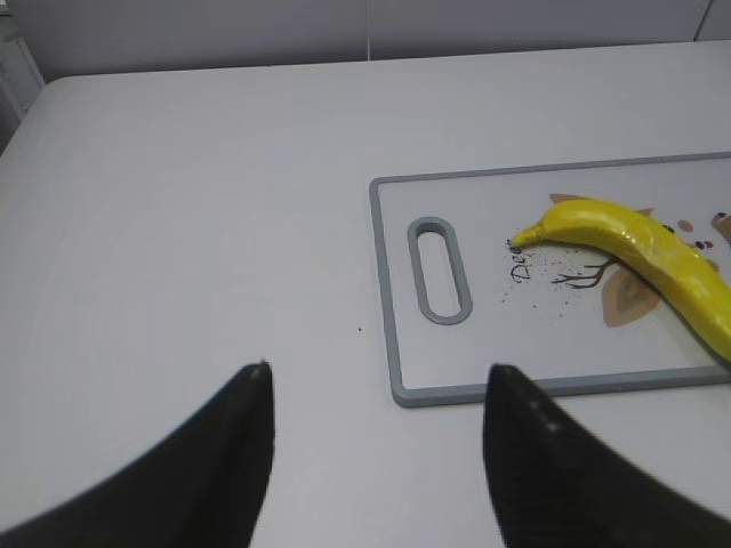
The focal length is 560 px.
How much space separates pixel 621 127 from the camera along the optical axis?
1.868ft

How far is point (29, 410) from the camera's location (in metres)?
0.387

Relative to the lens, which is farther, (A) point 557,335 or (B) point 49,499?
(A) point 557,335

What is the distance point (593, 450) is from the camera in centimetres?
8.4

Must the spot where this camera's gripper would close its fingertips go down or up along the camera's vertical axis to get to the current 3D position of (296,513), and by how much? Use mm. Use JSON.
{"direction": "down", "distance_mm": 119}

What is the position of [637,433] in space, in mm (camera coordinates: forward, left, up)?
(358, -170, -111)

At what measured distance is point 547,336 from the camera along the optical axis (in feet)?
1.328

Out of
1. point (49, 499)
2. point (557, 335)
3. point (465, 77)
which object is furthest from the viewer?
point (465, 77)

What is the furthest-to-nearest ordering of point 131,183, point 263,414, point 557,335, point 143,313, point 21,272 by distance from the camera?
point 131,183, point 21,272, point 143,313, point 557,335, point 263,414

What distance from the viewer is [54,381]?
40.1cm

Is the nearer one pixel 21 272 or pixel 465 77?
pixel 21 272

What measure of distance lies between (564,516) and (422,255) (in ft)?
1.285

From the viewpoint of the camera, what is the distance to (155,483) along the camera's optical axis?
75 mm

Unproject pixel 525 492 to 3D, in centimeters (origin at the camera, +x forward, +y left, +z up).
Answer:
(9.3, -2.6, -3.9)

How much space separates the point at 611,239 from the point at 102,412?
39.1 centimetres

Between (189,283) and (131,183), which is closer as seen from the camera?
(189,283)

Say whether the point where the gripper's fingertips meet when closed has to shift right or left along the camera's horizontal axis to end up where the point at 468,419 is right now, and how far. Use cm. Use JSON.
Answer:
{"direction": "right", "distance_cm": 6.3}

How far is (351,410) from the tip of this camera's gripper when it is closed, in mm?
266

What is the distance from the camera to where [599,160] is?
53.5 centimetres

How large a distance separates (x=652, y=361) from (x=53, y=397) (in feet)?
1.360

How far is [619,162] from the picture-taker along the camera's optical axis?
0.528 metres

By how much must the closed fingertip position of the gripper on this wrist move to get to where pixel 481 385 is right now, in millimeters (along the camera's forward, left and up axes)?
(259, -74, -54)

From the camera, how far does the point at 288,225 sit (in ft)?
1.637

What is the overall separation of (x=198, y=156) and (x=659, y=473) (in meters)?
0.478

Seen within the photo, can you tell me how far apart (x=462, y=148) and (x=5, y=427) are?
0.442 metres

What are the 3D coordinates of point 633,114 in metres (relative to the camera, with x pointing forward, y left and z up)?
(0.583, -0.273, 0.148)

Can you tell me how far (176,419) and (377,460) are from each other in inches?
5.42
